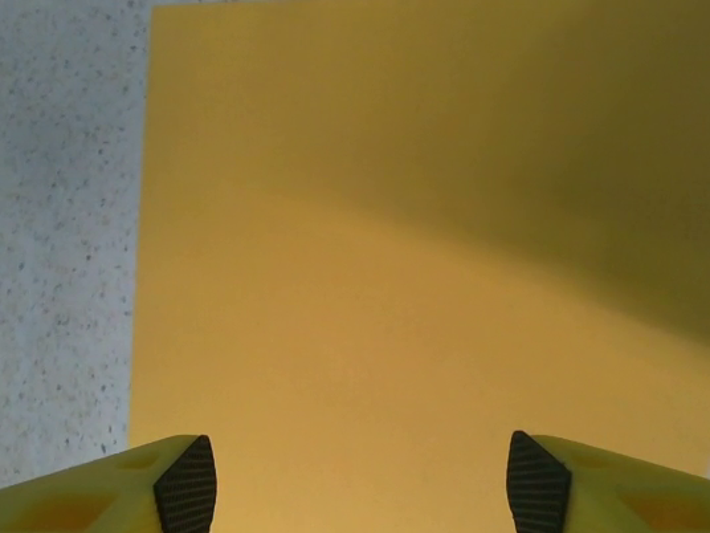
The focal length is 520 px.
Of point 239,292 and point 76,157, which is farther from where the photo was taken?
point 76,157

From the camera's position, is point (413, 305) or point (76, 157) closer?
point (413, 305)

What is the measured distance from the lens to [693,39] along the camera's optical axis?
110 millimetres

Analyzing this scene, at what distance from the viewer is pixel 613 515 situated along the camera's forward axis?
0.205 feet

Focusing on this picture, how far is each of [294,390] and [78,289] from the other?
120 mm

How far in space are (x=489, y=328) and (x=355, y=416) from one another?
53mm

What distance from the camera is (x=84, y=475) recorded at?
74 mm

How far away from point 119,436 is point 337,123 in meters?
0.17

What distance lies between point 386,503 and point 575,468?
9.9cm

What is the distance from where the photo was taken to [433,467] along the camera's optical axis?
0.15 m

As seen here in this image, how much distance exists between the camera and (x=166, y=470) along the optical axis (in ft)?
0.24

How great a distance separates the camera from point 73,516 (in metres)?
0.07

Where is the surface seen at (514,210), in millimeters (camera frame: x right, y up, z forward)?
(41, 14, 132)

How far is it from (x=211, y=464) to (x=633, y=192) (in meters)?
0.11

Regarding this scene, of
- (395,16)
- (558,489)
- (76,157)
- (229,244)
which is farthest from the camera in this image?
(76,157)

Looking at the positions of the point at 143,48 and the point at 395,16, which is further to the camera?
the point at 143,48

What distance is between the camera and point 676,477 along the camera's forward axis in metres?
0.07

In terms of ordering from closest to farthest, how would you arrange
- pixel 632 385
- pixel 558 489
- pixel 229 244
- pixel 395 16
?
1. pixel 558 489
2. pixel 632 385
3. pixel 395 16
4. pixel 229 244

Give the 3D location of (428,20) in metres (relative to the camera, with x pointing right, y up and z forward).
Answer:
(0.020, 0.066, 0.139)

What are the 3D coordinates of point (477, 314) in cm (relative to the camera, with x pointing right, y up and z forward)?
(3.3, -1.3, 14.0)

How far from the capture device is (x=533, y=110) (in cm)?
12.8

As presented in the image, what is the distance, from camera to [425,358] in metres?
0.15

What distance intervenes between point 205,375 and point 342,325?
2.56 inches
